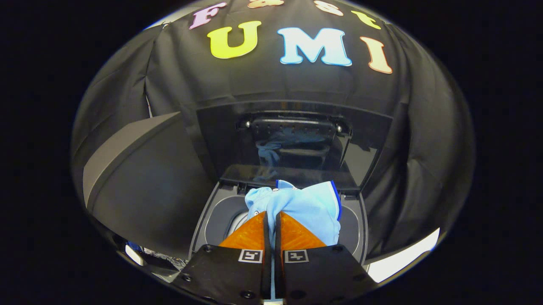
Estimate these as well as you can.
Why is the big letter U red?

It isn't red; it's yellow-green.

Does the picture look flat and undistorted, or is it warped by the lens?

Warped, like a fisheye view

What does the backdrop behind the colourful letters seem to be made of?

Black fabric

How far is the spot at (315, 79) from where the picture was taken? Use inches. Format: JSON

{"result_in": 21.3}

